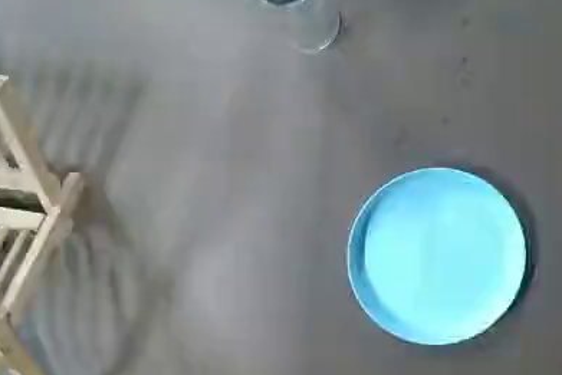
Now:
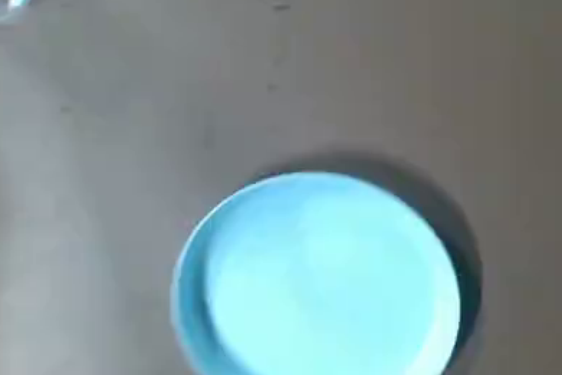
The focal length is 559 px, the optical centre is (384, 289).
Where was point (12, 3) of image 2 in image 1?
[318, 45]
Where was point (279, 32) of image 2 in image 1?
[457, 92]
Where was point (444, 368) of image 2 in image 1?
[504, 312]
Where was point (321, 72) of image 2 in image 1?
[474, 118]
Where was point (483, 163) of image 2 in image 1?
[552, 189]
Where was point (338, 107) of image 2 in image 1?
[478, 139]
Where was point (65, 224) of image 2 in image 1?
[295, 171]
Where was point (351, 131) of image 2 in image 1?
[482, 154]
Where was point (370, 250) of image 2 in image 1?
[474, 227]
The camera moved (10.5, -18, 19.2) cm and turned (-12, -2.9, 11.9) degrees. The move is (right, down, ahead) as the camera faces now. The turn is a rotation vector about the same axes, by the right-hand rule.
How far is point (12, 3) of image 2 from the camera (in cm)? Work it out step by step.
Match in image 1: (318, 45)
Lens distortion: small
Corrected for the turn = (318, 45) rotated by (12, 2.9, -11.9) degrees = (273, -88)
Disparity in x = 273 - 12 = 261 px
Pixels from centre = 273 - 384 = -111 px
Depth = (focal length * move right - pixels from centre * move ahead) / disparity = (559 * 10.5 - (-111) * 19.2) / 261 = (5869.5 - (-2131.2)) / 261 = 8000.7 / 261 = 30.7 cm
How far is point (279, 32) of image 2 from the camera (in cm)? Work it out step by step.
Match in image 1: (457, 92)
Lens distortion: small
Corrected for the turn = (457, 92) rotated by (12, 2.9, -11.9) degrees = (435, -69)
Disparity in x = 435 - 279 = 156 px
Pixels from centre = 435 - 384 = 51 px
Depth = (focal length * move right - pixels from centre * move ahead) / disparity = (559 * 10.5 - 51 * 19.2) / 156 = (5869.5 - 979.2) / 156 = 4890.3 / 156 = 31.3 cm
